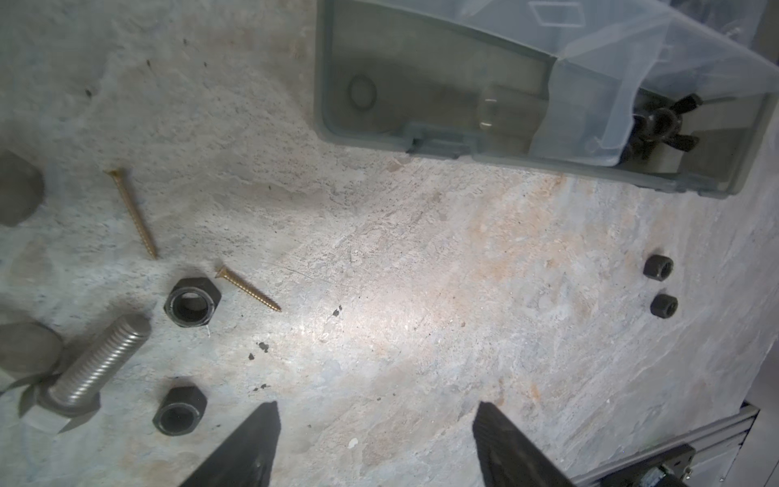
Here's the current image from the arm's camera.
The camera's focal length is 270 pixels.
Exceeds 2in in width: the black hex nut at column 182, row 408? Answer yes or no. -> no
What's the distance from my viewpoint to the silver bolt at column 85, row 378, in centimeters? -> 12.2
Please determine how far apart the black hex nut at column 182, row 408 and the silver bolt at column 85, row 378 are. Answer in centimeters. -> 4.4
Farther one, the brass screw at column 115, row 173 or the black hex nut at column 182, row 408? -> black hex nut
